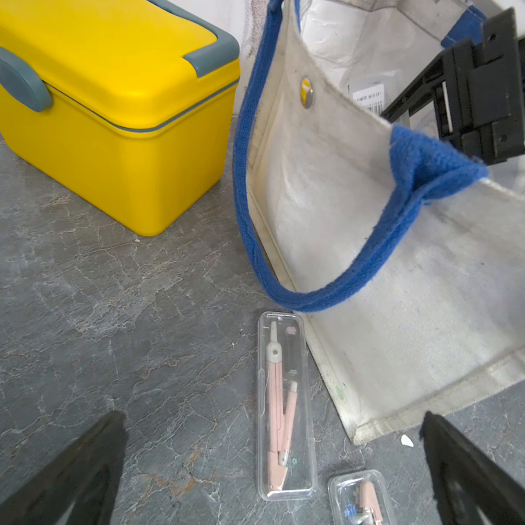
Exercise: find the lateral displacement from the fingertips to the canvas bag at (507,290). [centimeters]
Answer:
10 centimeters right
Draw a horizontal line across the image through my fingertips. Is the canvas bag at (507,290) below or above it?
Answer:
above
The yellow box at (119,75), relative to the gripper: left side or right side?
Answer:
left
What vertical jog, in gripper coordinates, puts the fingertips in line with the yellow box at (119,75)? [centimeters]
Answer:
10 centimeters up
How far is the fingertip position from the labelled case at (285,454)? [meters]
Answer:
0.16 meters
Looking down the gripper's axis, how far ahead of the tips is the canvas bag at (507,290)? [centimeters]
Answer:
5 centimeters
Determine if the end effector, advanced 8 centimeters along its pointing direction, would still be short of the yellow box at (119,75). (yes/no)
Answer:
yes
